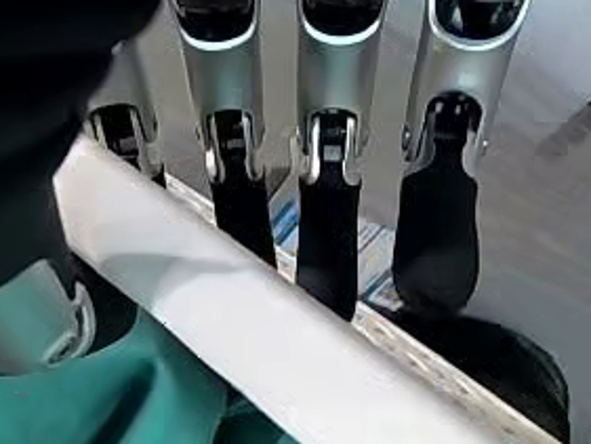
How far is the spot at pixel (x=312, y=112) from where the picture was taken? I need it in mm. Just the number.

132

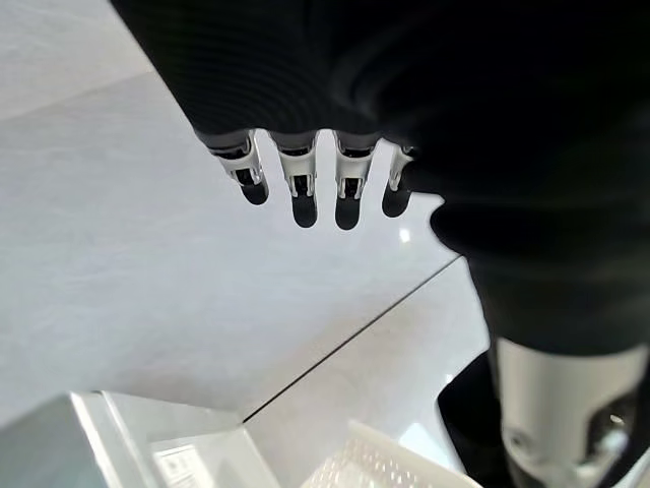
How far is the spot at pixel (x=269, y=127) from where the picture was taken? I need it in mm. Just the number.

72

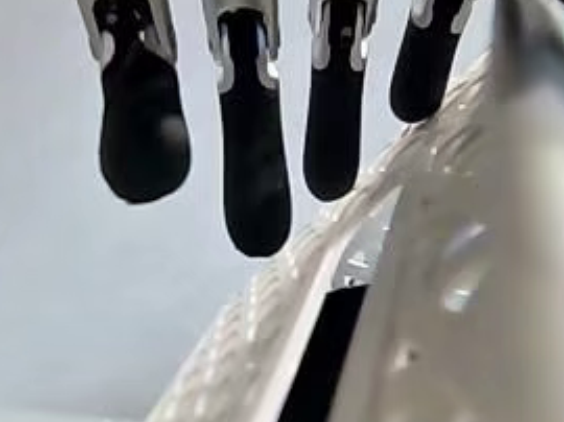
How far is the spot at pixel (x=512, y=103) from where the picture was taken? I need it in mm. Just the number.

84

